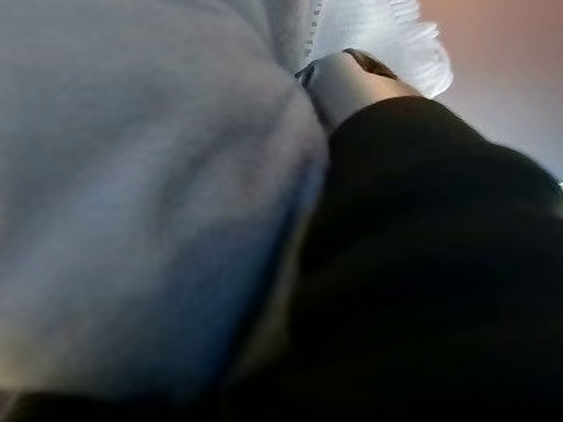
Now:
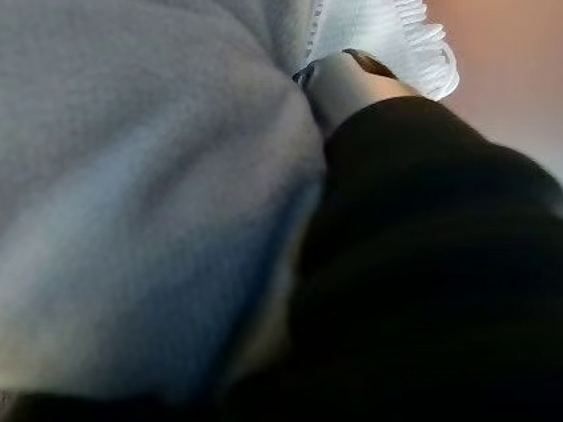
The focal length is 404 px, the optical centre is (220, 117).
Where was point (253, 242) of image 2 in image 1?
moved
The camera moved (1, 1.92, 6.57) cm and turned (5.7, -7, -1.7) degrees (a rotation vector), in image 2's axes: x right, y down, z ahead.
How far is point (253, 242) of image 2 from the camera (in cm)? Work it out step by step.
Same point in image 1: it moved, so can't triangulate
Depth ≈ 6.4 cm
